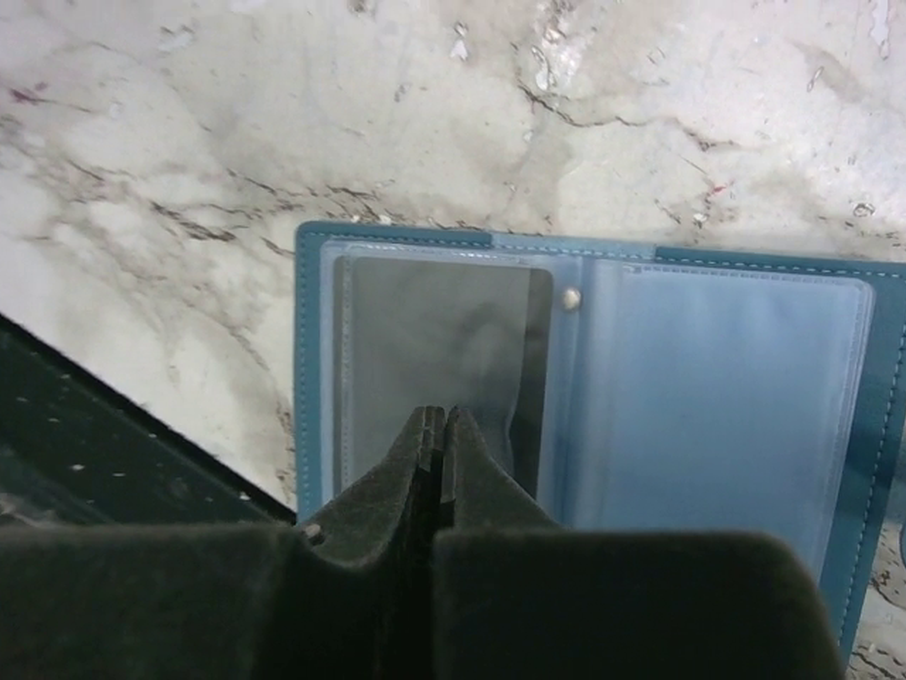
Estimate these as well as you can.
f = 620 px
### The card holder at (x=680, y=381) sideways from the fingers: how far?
That's 5.8 cm to the right.

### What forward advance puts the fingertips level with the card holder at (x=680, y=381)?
The card holder at (x=680, y=381): 0.9 cm.

